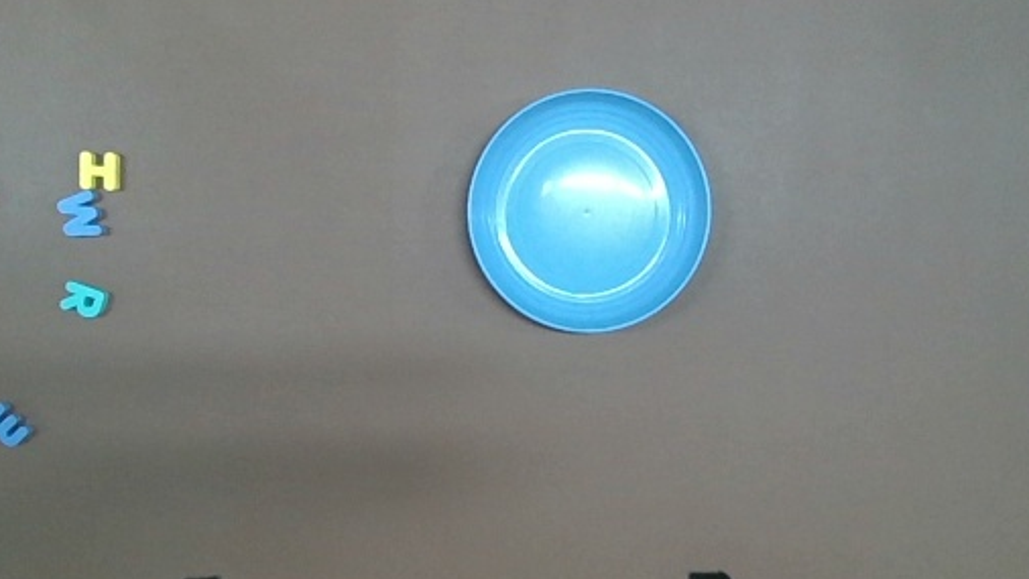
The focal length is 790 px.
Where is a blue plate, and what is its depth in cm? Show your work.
Pixel: (590, 185)
Endpoints: (468, 211), (710, 211)
Size in pixels = 710 − 468 = 242 px
True size ≈ 19.7 cm
Distance from the camera = focal length × true size / size in pixels = 790 × 19.7 / 242 = 64.3 cm
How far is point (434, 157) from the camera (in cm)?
66.0
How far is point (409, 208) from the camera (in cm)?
66.3
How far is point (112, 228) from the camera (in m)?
0.665
